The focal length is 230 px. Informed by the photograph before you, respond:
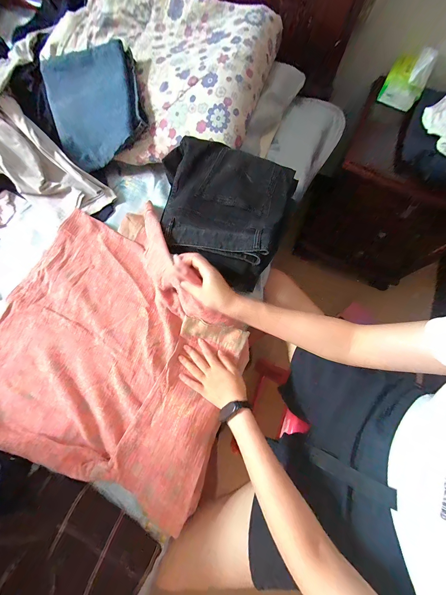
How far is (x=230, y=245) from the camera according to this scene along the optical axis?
440 mm

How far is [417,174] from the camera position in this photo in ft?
2.066

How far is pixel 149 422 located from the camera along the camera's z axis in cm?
43.9

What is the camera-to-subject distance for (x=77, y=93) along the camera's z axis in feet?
1.729

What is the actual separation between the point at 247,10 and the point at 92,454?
99.2 cm

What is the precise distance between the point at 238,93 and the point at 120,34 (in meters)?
0.341

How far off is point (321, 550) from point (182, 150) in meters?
0.697

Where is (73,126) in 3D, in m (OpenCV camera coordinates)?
(-0.369, -0.423, 0.561)

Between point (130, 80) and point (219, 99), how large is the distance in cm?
20.2

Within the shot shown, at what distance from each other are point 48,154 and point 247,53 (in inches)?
20.43

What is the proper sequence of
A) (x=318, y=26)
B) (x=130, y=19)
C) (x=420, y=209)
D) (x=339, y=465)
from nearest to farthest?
(x=339, y=465) < (x=318, y=26) < (x=130, y=19) < (x=420, y=209)

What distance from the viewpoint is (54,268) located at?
53.5 centimetres

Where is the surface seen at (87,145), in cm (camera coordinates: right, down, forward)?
(-34.4, -38.5, 57.8)

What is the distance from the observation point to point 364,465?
1.113 ft

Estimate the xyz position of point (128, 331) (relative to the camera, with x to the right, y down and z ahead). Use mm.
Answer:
(-205, 75, 493)

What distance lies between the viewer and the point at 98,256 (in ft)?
1.810

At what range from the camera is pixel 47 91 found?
0.552 meters

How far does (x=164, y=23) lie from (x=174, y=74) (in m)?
0.179

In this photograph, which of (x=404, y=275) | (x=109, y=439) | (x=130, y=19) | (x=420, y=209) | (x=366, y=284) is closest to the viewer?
(x=109, y=439)

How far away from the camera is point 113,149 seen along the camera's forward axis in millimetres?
570

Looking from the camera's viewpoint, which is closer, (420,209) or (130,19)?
(130,19)

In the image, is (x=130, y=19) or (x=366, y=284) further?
(x=366, y=284)

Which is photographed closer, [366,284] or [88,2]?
[88,2]
